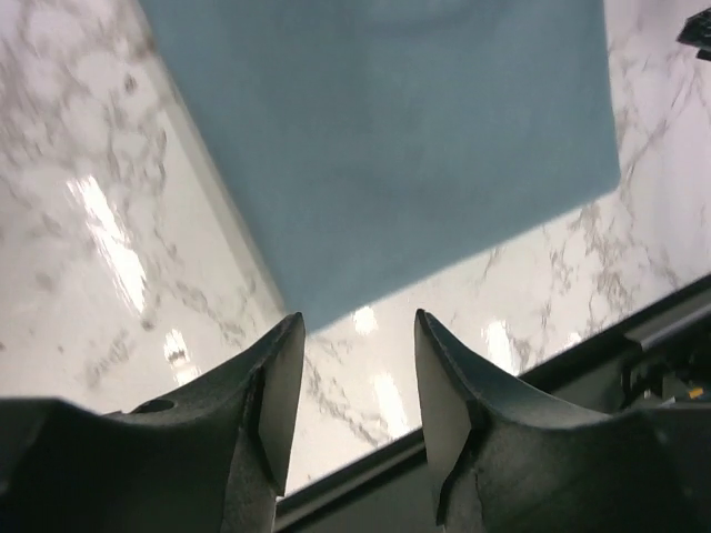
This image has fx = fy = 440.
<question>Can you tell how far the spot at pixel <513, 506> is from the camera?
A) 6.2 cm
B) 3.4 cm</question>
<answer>A)</answer>
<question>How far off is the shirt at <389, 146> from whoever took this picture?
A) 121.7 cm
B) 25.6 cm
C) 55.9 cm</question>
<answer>B)</answer>
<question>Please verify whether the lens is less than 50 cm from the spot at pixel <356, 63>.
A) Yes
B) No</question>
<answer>A)</answer>
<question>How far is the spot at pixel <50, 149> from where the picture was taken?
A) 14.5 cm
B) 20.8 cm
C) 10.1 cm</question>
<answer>B)</answer>
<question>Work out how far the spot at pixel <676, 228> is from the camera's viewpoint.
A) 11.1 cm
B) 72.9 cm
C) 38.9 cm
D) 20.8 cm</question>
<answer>C)</answer>
